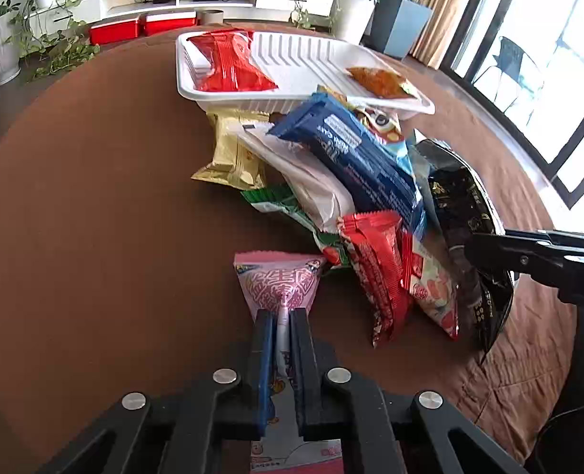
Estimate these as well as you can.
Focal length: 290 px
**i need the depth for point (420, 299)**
Estimated at 154 millimetres.

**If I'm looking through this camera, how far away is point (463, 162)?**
Its depth is about 175 millimetres.

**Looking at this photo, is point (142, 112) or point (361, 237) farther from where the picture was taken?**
Point (142, 112), I'd say.

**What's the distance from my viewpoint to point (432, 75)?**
It's roughly 2008 millimetres from the lens.

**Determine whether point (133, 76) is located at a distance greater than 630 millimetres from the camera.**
no

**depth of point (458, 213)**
Looks like 175 millimetres.

